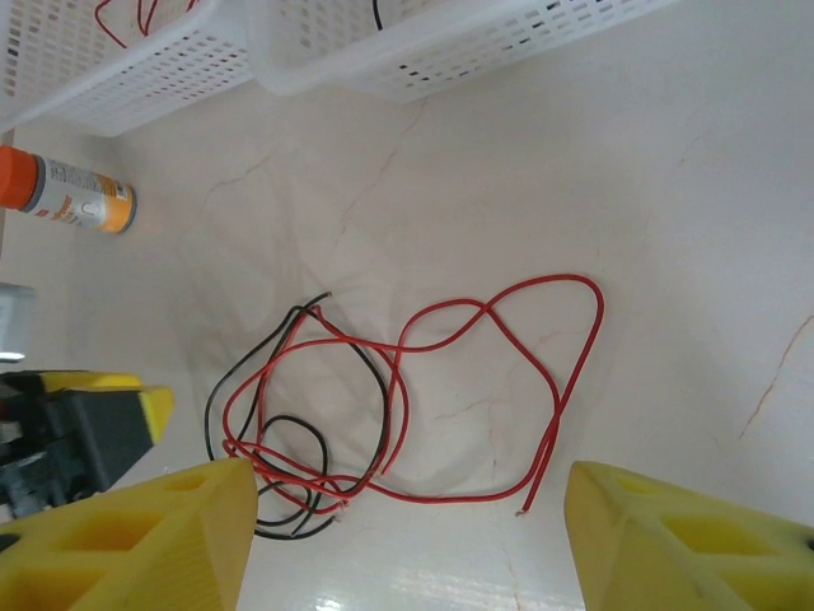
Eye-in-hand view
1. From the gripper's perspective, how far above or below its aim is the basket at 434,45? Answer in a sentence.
In tool coordinates, the vertical delta from the gripper's pointing axis to the basket at 434,45 is 7.6 centimetres up.
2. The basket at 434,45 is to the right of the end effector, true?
Yes
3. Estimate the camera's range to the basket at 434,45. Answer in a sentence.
The camera sees the basket at 434,45 at a depth of 22.7 centimetres.
